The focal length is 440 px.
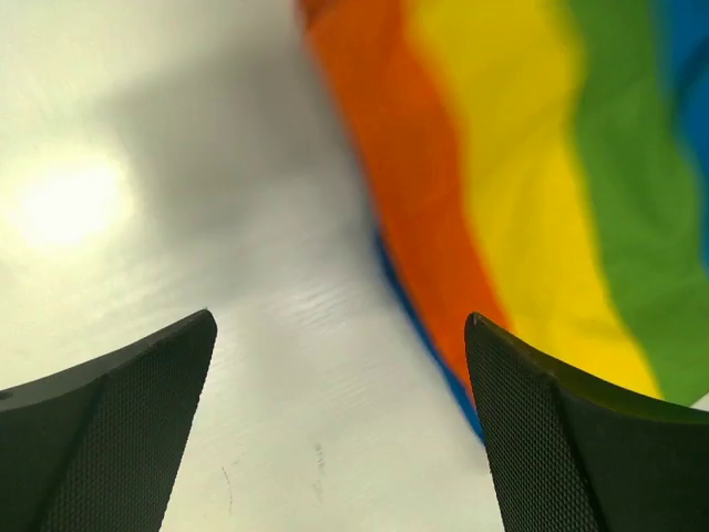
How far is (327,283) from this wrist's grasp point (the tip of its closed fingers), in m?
0.06

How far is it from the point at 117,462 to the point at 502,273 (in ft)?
0.62

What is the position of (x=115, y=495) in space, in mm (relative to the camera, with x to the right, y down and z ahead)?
(-49, 46, 88)

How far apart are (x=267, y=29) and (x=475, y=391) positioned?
147mm

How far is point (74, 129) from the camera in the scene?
15.5 cm

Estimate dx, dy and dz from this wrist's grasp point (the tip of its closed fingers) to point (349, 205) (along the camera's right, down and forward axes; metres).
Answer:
(0.004, -0.046, 0.048)

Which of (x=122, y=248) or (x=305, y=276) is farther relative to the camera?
(x=305, y=276)

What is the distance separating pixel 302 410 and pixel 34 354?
4.96 inches

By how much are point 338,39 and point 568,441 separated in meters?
0.15

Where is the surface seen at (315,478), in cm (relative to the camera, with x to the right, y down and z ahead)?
(-2.3, 12.3, 25.7)

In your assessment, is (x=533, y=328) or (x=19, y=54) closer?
(x=19, y=54)

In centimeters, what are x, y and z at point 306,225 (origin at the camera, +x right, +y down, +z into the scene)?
(-2.2, -2.0, 19.5)

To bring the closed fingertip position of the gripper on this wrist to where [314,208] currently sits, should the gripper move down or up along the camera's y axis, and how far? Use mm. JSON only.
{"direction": "up", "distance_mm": 44}

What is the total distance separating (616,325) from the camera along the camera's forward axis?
0.849 feet

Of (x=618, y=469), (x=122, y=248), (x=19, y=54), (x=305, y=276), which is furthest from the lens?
(x=305, y=276)

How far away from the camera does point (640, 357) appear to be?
27.4 cm

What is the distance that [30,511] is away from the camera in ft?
0.23

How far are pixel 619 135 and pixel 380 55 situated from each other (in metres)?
0.13

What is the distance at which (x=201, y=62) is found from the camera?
6.26 inches

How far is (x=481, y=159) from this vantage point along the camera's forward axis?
19.6cm

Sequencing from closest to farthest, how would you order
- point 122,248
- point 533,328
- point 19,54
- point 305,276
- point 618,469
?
point 618,469
point 19,54
point 122,248
point 305,276
point 533,328

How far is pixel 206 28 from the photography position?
0.15 m

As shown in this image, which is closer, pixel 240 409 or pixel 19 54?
pixel 19 54

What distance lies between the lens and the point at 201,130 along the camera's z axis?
16.8cm

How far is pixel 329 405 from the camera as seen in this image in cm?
23.8

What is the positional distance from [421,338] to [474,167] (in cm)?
9.6

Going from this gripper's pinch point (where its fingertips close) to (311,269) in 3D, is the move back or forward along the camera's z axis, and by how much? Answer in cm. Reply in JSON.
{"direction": "forward", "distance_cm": 5.4}
